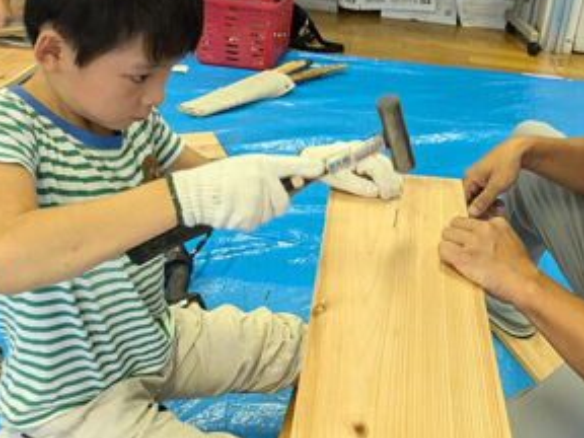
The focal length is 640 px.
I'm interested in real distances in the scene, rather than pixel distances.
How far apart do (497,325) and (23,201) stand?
1.33 m

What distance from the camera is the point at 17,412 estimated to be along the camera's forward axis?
1.22 metres

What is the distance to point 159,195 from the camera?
3.34 feet

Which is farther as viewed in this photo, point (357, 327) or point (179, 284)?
point (179, 284)

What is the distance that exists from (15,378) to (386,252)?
2.20 feet

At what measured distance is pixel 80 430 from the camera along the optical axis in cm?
122

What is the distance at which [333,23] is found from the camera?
4.75m

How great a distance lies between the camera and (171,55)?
1.09m

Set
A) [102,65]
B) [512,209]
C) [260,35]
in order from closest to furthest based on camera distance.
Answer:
[102,65]
[512,209]
[260,35]

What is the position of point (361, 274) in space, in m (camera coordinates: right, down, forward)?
(0.13, 0.10, 1.14)

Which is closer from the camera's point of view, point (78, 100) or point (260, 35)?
point (78, 100)

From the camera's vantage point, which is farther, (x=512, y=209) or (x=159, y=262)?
(x=512, y=209)

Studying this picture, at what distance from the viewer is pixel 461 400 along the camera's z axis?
34.3 inches

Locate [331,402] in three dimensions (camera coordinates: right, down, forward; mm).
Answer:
(58, 251, 879)

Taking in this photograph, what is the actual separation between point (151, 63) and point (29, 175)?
0.79ft

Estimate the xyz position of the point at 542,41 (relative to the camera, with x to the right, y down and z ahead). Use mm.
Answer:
(1824, -1301, 4472)

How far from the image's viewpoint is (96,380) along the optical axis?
1259 millimetres

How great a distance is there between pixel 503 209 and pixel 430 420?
995mm

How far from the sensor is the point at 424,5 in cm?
493

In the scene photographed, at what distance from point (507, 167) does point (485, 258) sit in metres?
0.42

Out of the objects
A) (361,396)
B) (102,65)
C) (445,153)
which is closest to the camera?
(361,396)

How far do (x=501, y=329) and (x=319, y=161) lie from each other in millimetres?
1031

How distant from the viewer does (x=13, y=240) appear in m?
0.98
